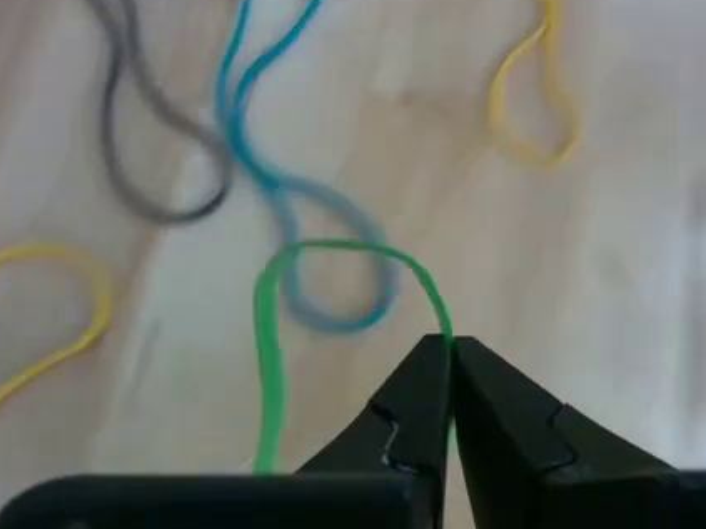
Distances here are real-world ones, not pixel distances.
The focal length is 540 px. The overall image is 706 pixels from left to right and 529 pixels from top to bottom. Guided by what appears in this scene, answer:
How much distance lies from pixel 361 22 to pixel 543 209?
8.8 centimetres

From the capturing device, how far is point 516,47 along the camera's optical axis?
19.5cm

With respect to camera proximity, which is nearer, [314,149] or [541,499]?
[541,499]

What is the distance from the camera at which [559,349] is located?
172 mm

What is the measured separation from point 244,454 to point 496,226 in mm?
103

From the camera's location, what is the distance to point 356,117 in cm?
17.5

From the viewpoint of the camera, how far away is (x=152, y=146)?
15.9 cm

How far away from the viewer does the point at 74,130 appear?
0.155 metres

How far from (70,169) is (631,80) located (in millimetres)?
197

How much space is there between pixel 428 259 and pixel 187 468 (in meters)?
0.089

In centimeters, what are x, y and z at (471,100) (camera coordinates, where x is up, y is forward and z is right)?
(5.6, 18.5, 4.1)

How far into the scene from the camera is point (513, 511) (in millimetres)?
69

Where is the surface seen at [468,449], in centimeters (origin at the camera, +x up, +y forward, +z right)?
(-3.1, 9.0, 2.0)

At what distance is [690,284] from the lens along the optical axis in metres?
0.189

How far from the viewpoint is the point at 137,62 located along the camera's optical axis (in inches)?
6.42

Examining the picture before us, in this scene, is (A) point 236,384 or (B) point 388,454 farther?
(A) point 236,384

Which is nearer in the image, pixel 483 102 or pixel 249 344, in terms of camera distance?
pixel 249 344
